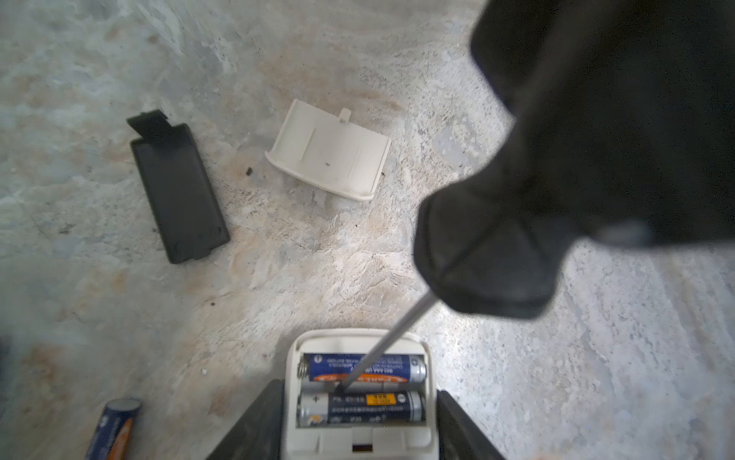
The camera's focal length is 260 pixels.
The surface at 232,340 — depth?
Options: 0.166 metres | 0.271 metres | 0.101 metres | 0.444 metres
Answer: 0.101 metres
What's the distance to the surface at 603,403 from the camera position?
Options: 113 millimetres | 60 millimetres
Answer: 113 millimetres
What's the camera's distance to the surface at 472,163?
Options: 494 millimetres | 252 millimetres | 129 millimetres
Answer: 129 millimetres
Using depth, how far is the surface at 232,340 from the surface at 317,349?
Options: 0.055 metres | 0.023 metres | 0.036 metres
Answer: 0.036 metres
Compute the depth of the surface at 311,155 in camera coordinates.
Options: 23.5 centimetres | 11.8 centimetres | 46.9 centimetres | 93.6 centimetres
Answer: 11.8 centimetres
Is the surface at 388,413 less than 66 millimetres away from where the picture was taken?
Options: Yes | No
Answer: No
